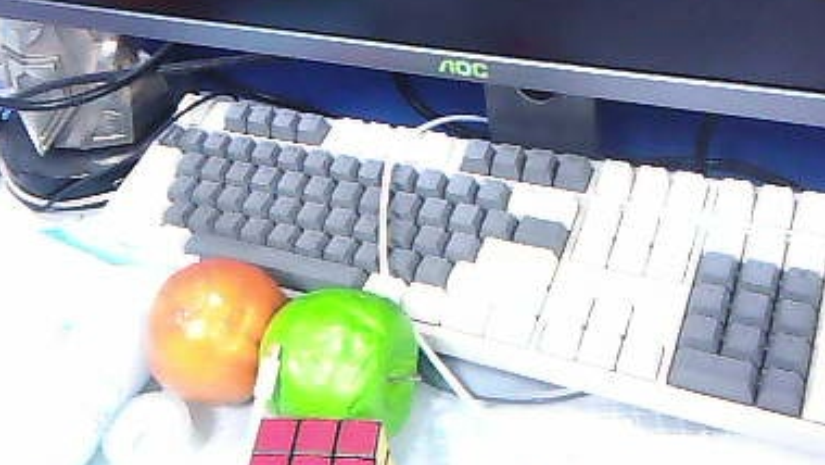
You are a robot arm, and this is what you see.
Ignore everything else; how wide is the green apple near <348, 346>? The green apple near <348, 346>: about 7.7 cm.
